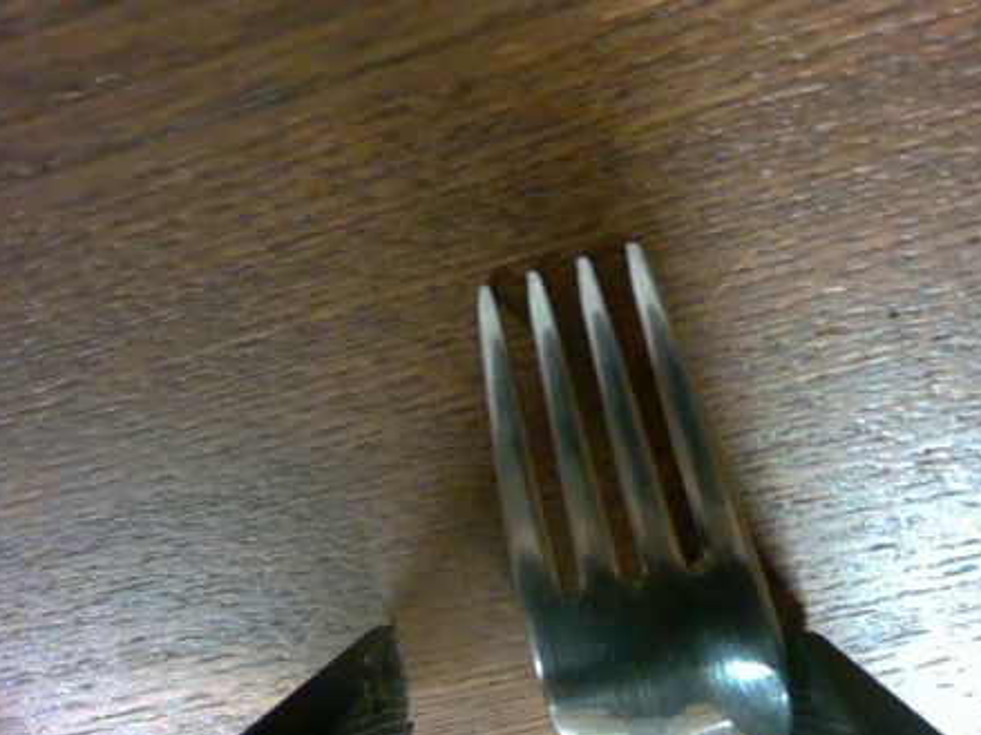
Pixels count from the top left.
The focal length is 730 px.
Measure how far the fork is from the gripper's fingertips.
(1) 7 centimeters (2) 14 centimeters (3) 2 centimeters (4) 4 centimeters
(3)
